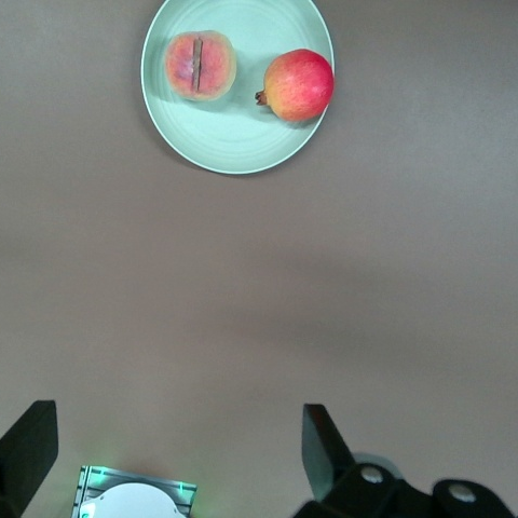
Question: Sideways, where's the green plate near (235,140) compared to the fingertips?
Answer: 4.6 centimetres to the right

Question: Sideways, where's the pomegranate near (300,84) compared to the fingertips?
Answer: 10.9 centimetres to the right

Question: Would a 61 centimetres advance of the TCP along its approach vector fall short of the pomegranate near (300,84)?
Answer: no

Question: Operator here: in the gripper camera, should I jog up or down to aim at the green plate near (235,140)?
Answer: up

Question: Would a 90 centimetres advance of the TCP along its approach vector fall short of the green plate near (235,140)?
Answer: no

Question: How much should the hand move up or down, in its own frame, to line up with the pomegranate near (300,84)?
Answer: 21.4 centimetres up

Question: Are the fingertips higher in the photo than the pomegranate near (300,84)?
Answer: no

